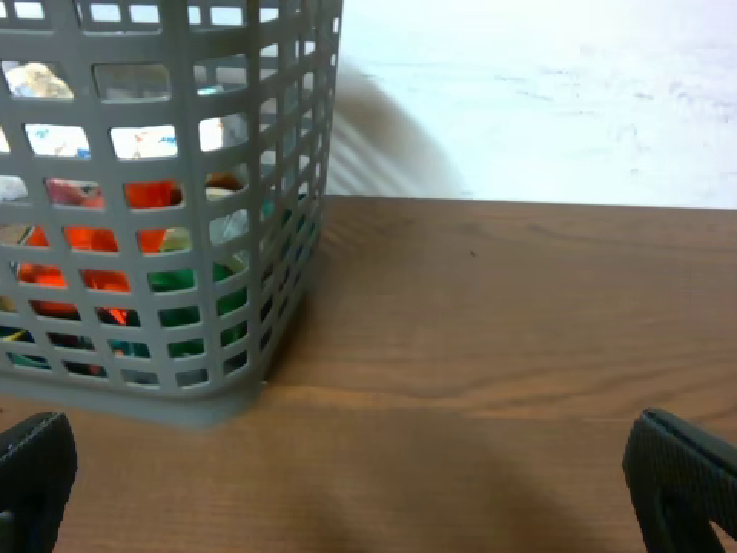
distant one of the point at column 85, row 174, the point at column 687, row 223	the point at column 687, row 223
depth reading for the point at column 564, row 324	412 millimetres
distance from camera to the point at column 6, row 420	309 millimetres
the point at column 392, row 291 camera range	447 millimetres
the point at column 459, row 271 distance to camera	479 millimetres
the point at column 369, row 60 observed depth	543 millimetres
